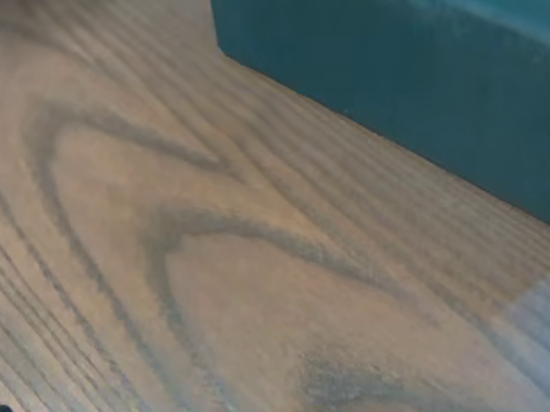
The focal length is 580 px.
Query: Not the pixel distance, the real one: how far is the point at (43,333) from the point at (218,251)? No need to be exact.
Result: About 0.07 metres apart.
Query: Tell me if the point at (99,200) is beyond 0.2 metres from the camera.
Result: yes
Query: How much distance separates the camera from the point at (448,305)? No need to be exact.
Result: About 0.22 metres from the camera.
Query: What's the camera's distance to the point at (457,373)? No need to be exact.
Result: Approximately 0.20 metres.
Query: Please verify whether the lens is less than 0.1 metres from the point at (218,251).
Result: no
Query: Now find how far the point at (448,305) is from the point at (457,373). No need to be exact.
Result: Straight line: 0.03 metres.
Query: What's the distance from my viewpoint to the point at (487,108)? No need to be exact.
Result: Around 0.22 metres.
